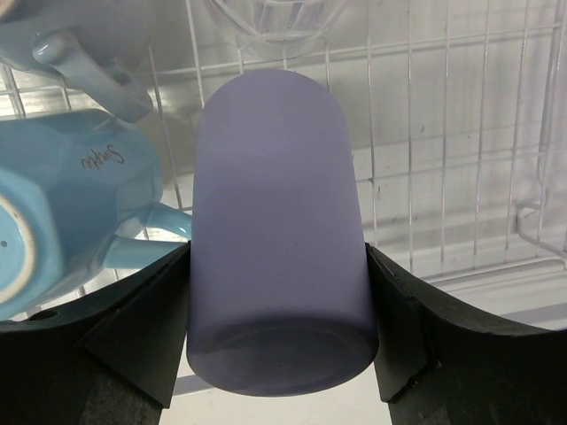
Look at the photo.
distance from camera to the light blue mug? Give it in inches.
Roughly 4.9 inches.
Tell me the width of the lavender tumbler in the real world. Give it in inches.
Roughly 2.4 inches.
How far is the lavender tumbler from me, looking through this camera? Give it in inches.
Roughly 4.4 inches.
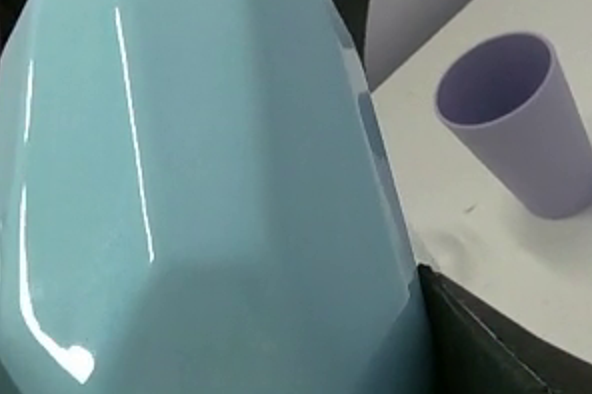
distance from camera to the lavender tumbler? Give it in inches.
Roughly 20.2 inches.
